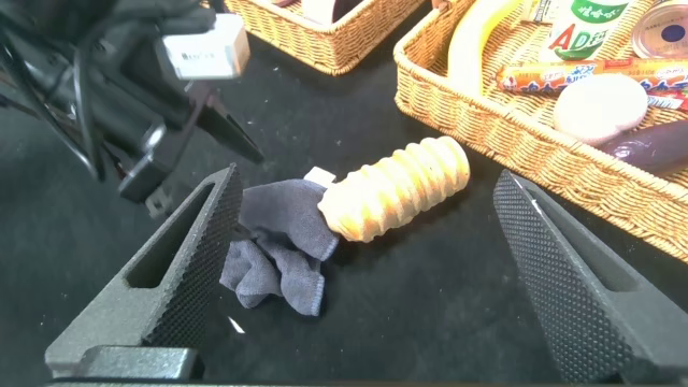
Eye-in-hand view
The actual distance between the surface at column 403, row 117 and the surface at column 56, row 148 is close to four hundred fifty-three millimetres.
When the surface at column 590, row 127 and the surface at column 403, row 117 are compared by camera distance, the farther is the surface at column 403, row 117.
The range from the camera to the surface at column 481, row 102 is two hundred ninety-nine millimetres.
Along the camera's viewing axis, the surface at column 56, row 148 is four hundred fifty-eight millimetres out.
